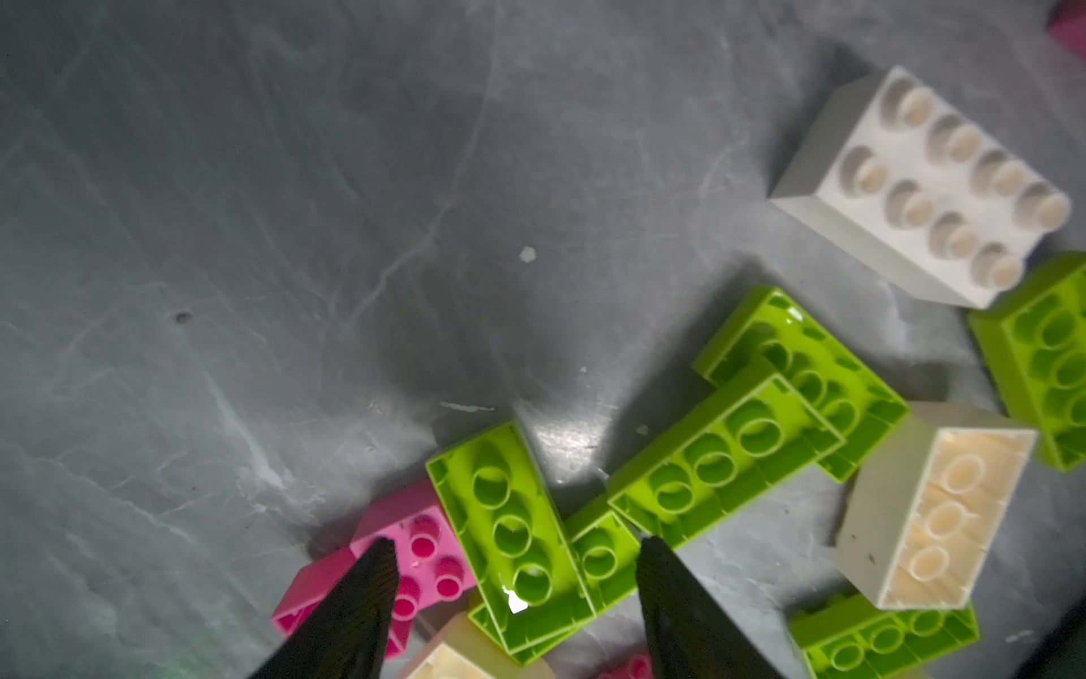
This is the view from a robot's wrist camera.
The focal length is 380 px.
Counting the small pink brick at (314, 581) and the lime green brick at (752, 434), how many lie further left in the image than the lime green brick at (752, 434): none or one?
one
Tap the small pink brick at (314, 581) on its side nearest the lime green brick at (752, 434). Does it scoot left or right as the camera sees it?
left
